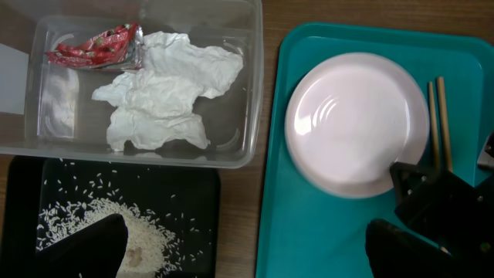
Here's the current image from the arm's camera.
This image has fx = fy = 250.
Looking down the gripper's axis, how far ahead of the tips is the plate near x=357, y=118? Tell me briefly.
Roughly 25 centimetres ahead of the tips.
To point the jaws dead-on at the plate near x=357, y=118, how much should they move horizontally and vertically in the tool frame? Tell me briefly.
The gripper should go 15 centimetres right and 5 centimetres down.
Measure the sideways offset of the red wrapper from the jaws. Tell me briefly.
Probably 17 centimetres left.
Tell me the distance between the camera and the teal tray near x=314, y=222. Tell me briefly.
Roughly 35 centimetres from the viewpoint.
